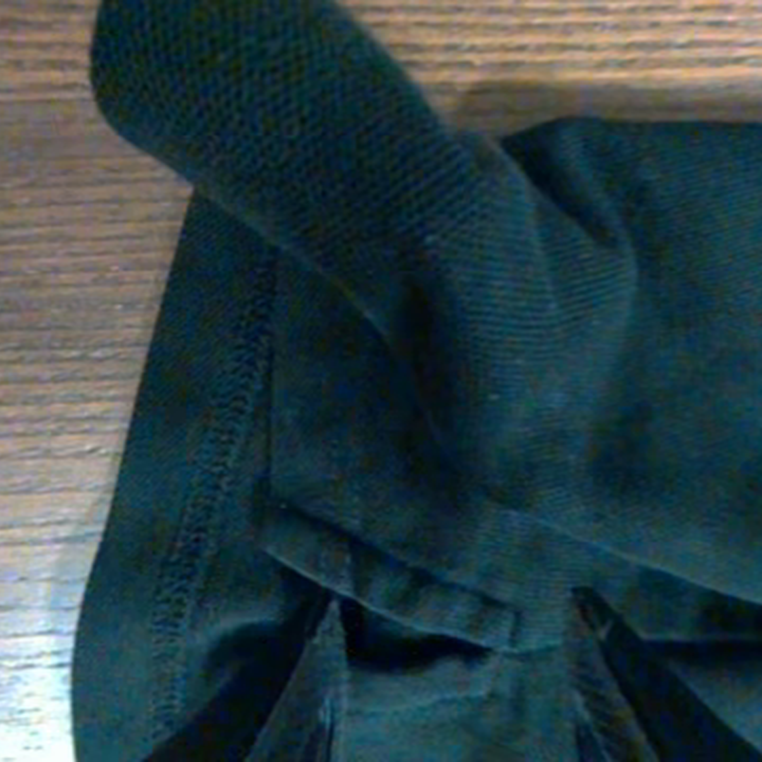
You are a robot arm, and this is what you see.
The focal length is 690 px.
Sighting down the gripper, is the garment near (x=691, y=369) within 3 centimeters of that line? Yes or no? no
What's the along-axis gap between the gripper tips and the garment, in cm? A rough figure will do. 4 centimeters
